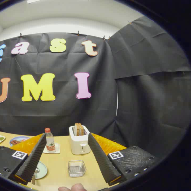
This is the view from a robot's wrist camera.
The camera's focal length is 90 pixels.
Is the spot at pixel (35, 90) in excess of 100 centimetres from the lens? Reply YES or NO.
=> NO.
